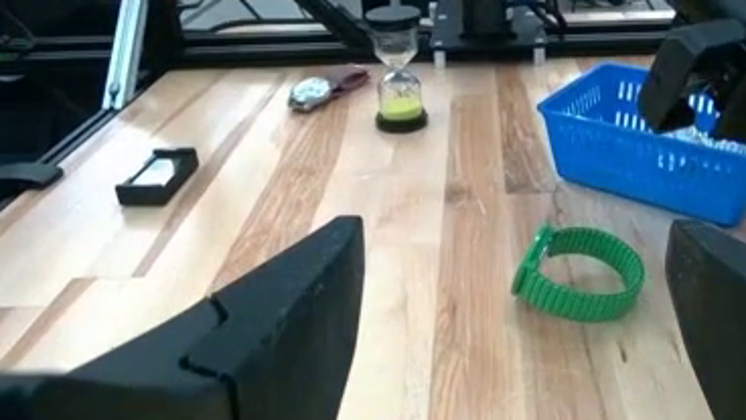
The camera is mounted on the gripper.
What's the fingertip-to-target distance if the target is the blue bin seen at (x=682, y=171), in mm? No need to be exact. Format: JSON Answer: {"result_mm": 337}
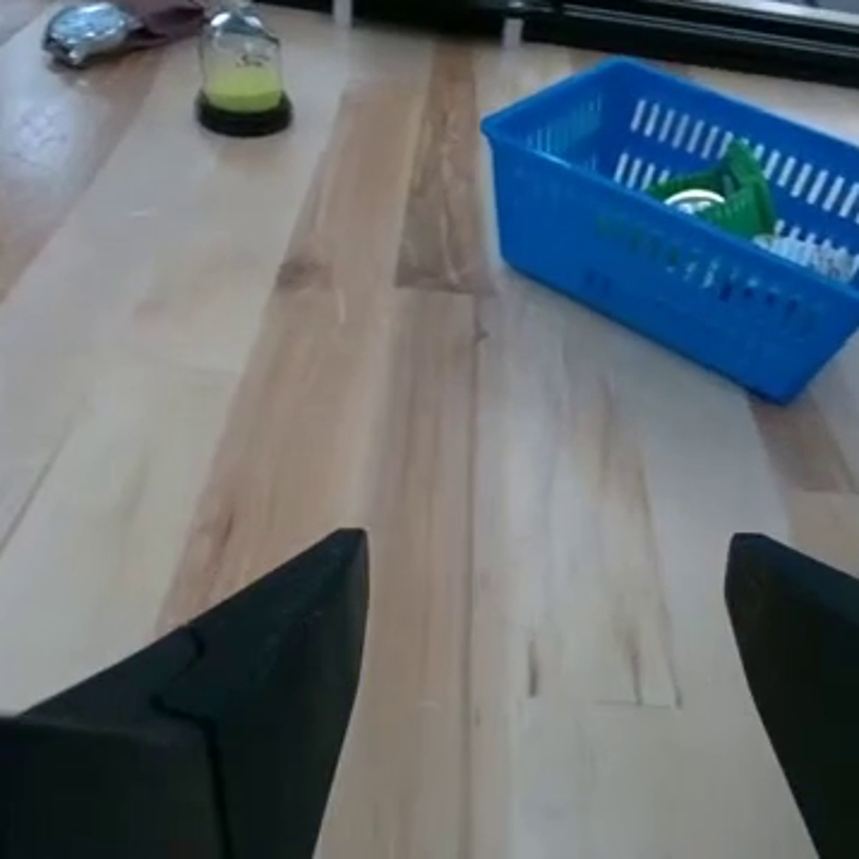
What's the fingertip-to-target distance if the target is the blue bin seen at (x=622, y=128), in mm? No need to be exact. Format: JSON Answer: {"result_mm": 294}
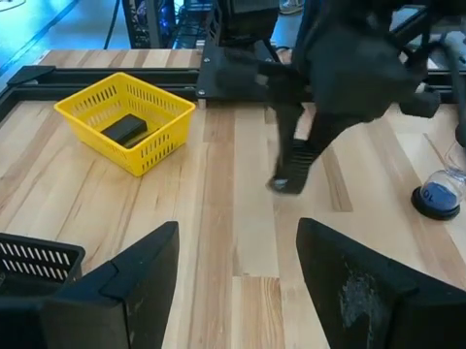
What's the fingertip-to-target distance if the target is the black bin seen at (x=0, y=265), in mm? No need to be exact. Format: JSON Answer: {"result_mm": 281}
